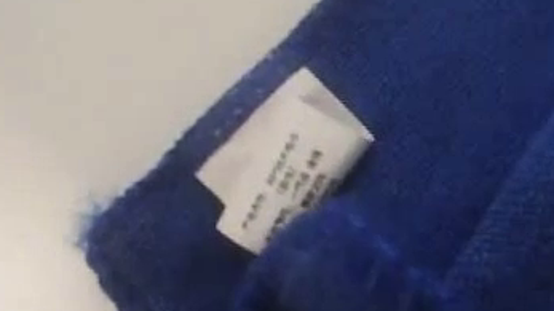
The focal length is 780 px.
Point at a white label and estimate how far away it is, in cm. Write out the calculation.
Pixel: (286, 165)
Edges: (217, 227), (342, 102)
Size in the image = √((342 - 217)² + (227 - 102)²) = 177 px
Physical size ≈ 3.0 cm
Depth = focal length · physical size / size in the image = 780 · 3.0 / 177 = 13.2 cm
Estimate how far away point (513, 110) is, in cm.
12.4
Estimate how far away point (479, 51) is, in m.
0.126
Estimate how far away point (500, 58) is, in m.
0.126
